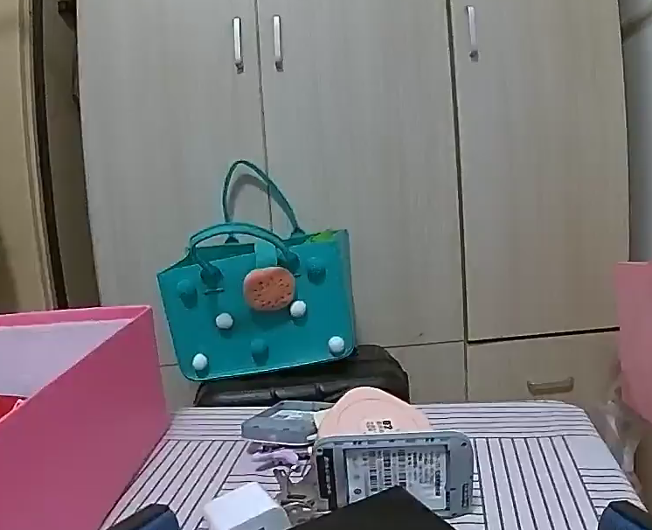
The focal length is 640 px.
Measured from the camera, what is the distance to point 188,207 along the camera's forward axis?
120.7 centimetres

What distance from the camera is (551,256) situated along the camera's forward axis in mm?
1224

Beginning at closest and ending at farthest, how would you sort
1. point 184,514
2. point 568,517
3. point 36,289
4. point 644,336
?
point 568,517 → point 184,514 → point 644,336 → point 36,289

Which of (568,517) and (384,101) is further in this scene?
(384,101)

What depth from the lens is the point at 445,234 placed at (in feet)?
3.993

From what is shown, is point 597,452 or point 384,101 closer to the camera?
point 597,452

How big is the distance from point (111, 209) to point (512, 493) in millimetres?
1002

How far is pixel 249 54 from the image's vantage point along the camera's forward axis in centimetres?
116.7

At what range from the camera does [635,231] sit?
1220mm

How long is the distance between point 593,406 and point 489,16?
2.696ft

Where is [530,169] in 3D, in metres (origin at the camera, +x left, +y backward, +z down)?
(-0.386, -1.198, -0.190)

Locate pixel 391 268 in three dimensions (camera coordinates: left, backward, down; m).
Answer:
(-0.124, -1.228, 0.007)

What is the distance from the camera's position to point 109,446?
41.7 cm

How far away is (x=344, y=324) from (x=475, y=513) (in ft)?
2.283

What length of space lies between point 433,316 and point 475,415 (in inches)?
28.06

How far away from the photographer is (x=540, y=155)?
1.193 meters

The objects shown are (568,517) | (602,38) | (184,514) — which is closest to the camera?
(568,517)

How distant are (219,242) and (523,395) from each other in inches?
26.62

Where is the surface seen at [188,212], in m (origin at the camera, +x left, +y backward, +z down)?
(0.258, -1.209, -0.103)

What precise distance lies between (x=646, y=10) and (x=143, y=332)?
1109 millimetres

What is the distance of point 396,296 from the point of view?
4.055ft

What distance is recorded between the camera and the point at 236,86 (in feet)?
3.856
